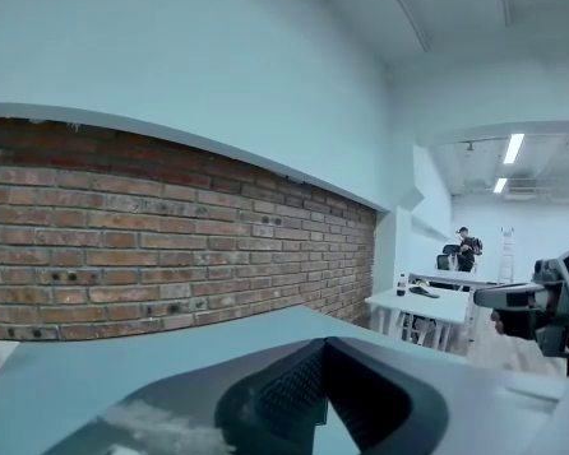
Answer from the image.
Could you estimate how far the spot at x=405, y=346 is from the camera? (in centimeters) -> 51.1 cm
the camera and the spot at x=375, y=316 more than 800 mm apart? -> yes
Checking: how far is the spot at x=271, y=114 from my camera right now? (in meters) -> 0.741 m
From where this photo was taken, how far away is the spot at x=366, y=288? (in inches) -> 57.2 in
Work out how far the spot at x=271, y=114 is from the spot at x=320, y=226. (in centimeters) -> 64.7 cm
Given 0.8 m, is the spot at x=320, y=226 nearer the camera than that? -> no
